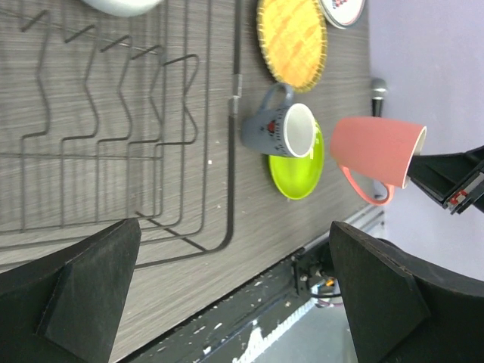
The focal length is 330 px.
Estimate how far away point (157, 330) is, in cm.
38.9
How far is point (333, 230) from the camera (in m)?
0.143
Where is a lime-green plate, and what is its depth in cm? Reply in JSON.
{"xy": [296, 172], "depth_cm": 56.2}
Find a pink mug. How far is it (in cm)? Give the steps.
Location: (376, 143)
Opposite edges: (330, 150), (407, 167)
Size in pixels = √((407 − 330)² + (167 − 150)²) = 79 px
Physical size ≈ 10.0 cm
Distance from the camera = focal length × physical size ÷ size in pixels = 330 × 10.0 ÷ 79 = 41.8 cm
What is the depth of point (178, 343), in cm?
41.2
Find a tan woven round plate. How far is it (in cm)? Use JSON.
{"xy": [291, 23], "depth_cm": 51.8}
